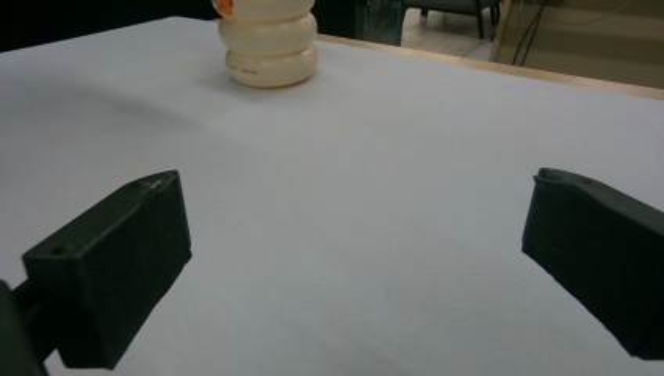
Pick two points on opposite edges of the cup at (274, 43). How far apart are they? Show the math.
Actual span ≈ 9.1 cm
Opposite edges: (224, 43), (313, 43)
Span in the image = 313 - 224 = 89 px
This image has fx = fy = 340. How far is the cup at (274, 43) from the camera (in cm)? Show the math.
Depth = focal length · actual span / span in the image = 340 · 9.1 / 89 = 34.8 cm
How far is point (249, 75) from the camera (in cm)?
35.1
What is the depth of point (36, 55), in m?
0.470
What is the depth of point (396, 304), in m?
0.157
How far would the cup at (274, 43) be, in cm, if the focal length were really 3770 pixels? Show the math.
Depth = focal length · actual span / span in the image = 3770 · 9.1 / 89 = 385.5 cm
